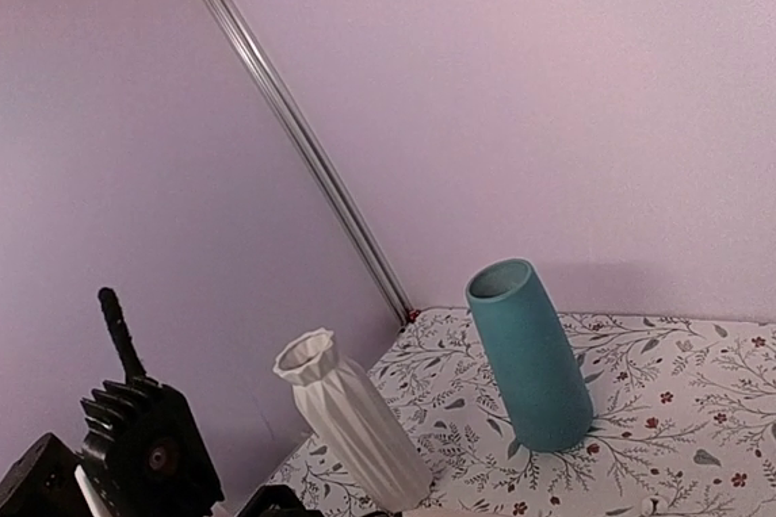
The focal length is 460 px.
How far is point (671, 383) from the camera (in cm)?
44.2
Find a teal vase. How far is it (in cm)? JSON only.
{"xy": [542, 389], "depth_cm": 42.9}
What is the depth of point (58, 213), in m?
0.564
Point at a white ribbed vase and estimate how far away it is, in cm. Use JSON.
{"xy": [337, 399], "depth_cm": 44.3}
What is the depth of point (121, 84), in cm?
60.5
